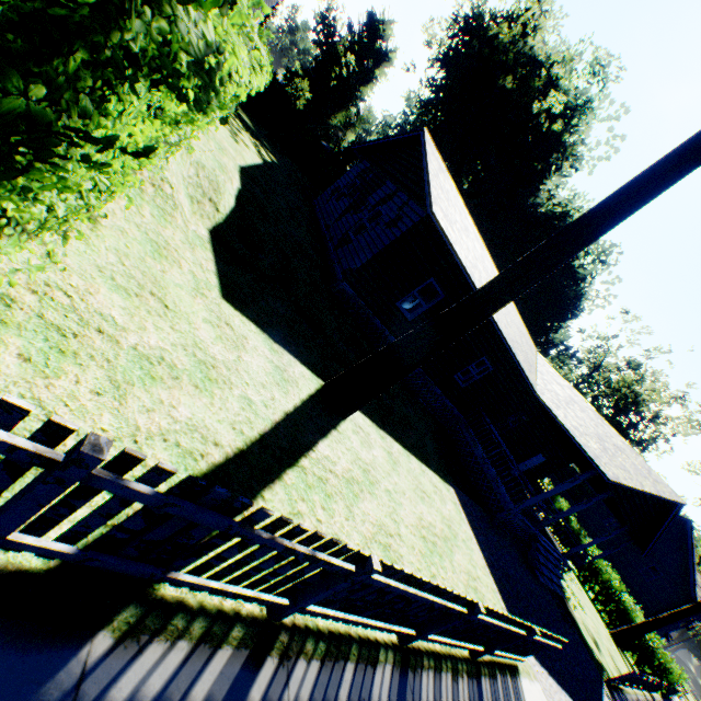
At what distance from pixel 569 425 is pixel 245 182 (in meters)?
14.8

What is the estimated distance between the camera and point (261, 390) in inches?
226

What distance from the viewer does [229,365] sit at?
17.8 ft

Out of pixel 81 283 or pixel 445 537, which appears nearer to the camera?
pixel 81 283

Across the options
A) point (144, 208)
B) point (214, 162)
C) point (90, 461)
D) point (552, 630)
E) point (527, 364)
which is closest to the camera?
point (90, 461)

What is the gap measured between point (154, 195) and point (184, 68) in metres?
4.60

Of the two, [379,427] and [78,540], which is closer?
[78,540]

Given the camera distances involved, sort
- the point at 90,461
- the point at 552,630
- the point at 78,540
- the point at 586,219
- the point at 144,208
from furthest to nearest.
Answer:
the point at 552,630 > the point at 586,219 > the point at 144,208 > the point at 78,540 > the point at 90,461

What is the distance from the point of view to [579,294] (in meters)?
48.3

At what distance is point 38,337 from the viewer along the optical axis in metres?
3.19

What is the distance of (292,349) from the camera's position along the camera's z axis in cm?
777

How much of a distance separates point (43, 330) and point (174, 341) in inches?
59.7

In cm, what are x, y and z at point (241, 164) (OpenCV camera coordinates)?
(-319, -543, 1026)

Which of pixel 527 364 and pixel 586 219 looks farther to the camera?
pixel 527 364

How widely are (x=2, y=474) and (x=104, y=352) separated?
2.15 meters

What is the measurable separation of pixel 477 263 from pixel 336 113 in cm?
6730

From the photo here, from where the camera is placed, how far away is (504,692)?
6.35 meters

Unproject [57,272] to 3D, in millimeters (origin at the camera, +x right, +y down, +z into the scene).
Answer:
(-3158, -844, 3777)

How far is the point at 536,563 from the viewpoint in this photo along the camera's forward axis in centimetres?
1482

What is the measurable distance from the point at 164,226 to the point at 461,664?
895 centimetres

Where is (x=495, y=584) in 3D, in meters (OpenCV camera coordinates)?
(4.09, 6.59, 9.88)

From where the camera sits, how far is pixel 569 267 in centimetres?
4469

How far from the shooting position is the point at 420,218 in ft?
36.7
